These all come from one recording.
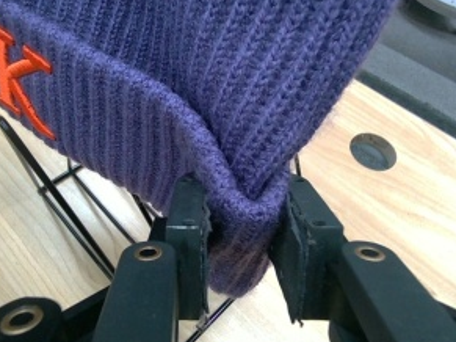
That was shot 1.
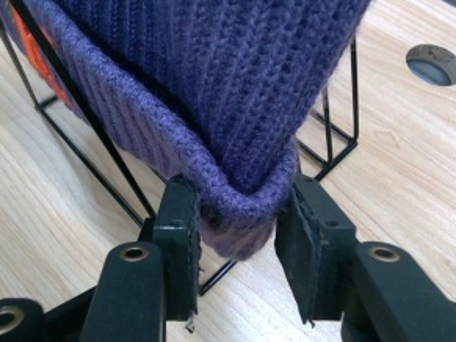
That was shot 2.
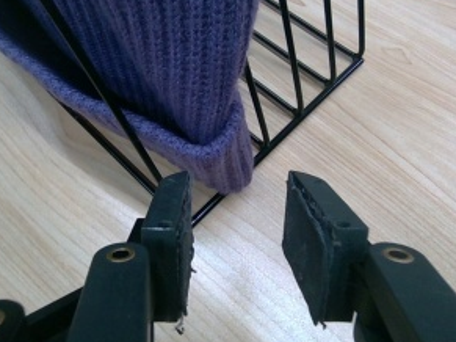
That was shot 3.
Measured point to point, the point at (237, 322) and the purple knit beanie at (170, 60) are 5 inches apart.
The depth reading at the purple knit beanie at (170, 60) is 4 inches.
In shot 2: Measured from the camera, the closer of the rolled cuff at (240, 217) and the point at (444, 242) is the rolled cuff at (240, 217).
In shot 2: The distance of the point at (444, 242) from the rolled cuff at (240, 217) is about 8 inches.
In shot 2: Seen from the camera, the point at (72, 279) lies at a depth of 8 inches.
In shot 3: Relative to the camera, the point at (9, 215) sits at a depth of 7 inches.
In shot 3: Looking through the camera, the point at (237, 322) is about 6 inches away.
